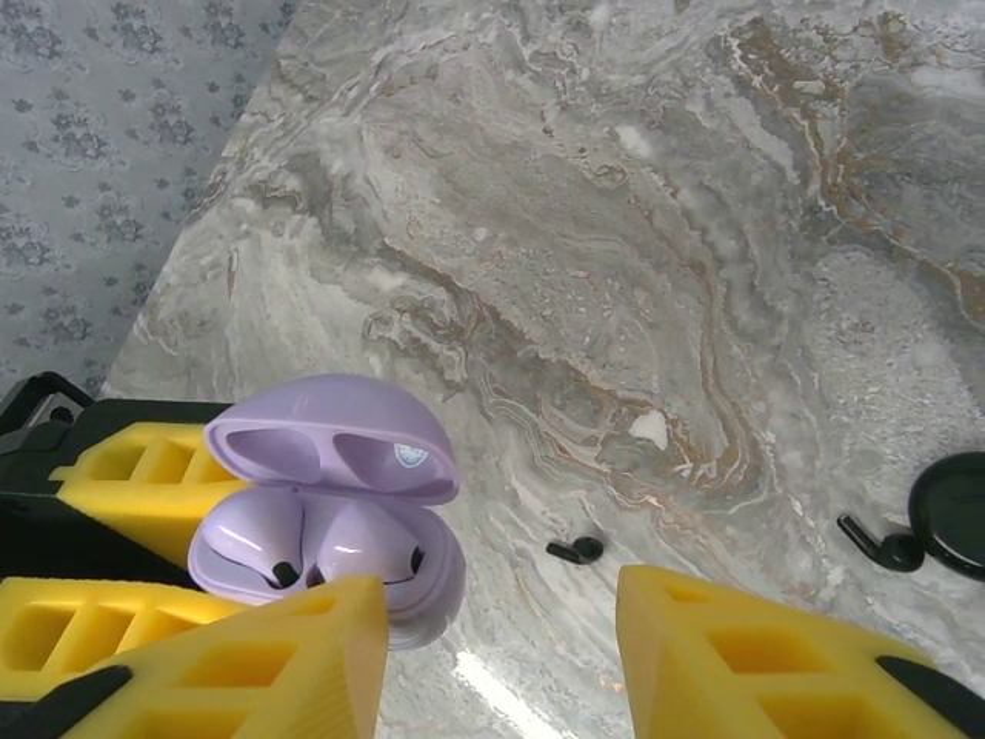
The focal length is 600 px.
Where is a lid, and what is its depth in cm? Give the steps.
Position in the image: (340, 431)
Edge pixels: (216, 417), (449, 447)
Apparent span = √((449 − 216)² + (447 − 417)²) = 235 px
Physical span ≈ 4.0 cm
Depth = focal length × physical span ÷ apparent span = 600 × 4.0 ÷ 235 = 10.2 cm
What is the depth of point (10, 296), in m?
0.565
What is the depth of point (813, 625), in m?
0.070
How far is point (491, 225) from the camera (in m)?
0.407
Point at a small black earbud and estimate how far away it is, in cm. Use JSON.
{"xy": [901, 553], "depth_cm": 24.1}
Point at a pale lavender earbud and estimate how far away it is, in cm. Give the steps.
Position in the image: (251, 530)
Edge pixels: (203, 535), (300, 539)
Apparent span = √((300 − 203)² + (539 − 535)²) = 97 px
Physical span ≈ 1.6 cm
Depth = focal length × physical span ÷ apparent span = 600 × 1.6 ÷ 97 = 9.9 cm
